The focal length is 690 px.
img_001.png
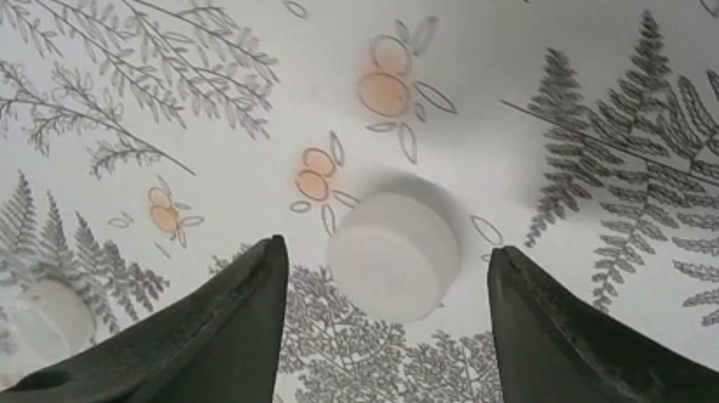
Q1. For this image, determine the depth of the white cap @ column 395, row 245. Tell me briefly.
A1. Depth: 17.1 cm.

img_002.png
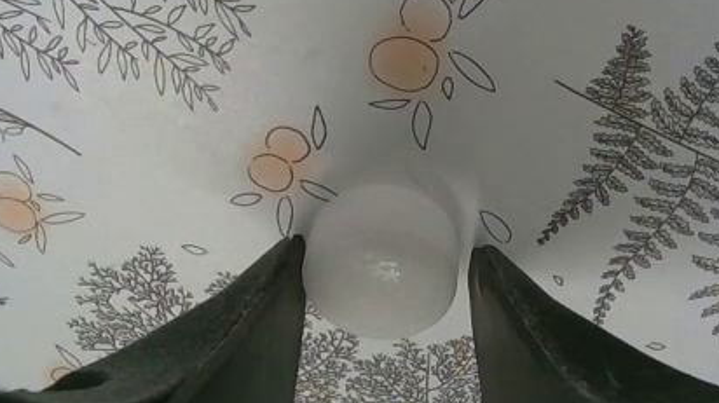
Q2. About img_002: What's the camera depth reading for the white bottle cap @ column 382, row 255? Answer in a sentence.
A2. It's 13.6 cm away.

